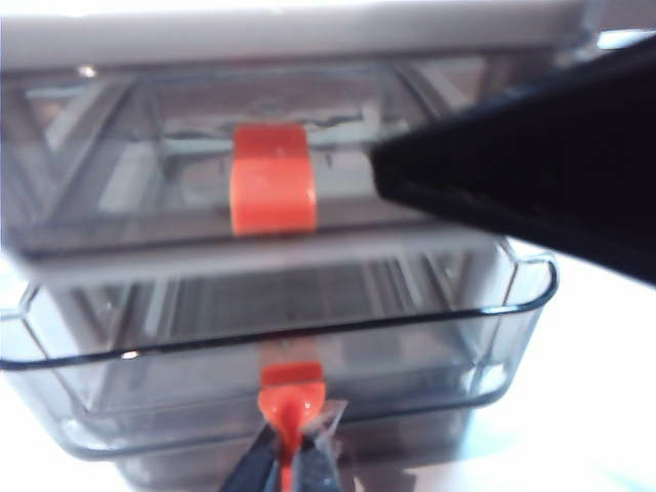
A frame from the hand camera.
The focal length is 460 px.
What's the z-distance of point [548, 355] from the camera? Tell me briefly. I'd estimate 0.214 m.
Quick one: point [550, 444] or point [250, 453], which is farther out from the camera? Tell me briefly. Point [550, 444] is farther.
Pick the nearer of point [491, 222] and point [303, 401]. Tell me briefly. Point [491, 222] is the nearer one.
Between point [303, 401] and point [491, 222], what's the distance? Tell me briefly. It comes to 0.057 m.
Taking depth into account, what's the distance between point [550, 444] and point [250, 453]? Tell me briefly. My estimate is 0.145 m.
